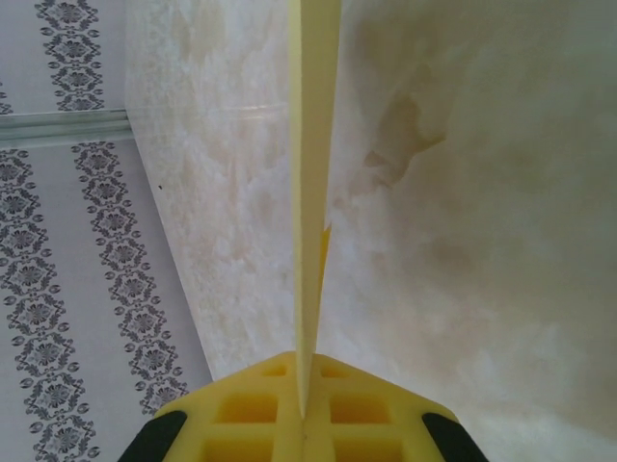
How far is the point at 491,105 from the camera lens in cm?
12.1

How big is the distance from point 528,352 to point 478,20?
111 mm

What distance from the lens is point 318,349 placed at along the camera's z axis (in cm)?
25.8

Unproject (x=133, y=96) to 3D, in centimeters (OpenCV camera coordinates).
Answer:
(-26.1, -21.3, 58.3)

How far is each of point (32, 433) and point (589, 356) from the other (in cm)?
61.5

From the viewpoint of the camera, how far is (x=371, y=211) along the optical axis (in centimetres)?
18.2

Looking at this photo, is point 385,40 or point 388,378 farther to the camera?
point 388,378

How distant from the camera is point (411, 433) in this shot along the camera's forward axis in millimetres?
59

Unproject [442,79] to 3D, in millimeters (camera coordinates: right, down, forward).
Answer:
(50, -55, 134)

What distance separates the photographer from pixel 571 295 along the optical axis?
11.3 centimetres

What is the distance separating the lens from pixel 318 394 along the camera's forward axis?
0.070 meters

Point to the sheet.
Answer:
[311, 192]

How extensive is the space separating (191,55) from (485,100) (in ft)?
0.955

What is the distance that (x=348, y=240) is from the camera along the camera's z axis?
0.664 ft

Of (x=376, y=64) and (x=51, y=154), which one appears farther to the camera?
(x=51, y=154)

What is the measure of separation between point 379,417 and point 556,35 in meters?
0.108

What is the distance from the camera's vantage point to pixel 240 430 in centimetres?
6.0

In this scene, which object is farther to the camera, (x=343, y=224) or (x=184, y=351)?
(x=184, y=351)
